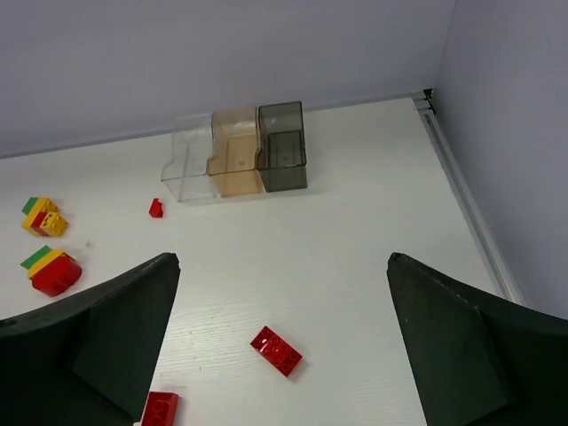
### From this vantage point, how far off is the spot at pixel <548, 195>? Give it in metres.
Looks like 0.406 m.

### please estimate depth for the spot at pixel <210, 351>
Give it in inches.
Maybe 18.3 in.

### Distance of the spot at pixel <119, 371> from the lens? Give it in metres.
The spot at pixel <119, 371> sits about 0.098 m away.

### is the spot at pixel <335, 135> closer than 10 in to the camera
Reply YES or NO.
NO.

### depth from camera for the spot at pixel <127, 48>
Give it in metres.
Around 0.606 m.

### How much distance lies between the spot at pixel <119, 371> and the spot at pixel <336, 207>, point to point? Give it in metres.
About 0.494 m, straight-line.

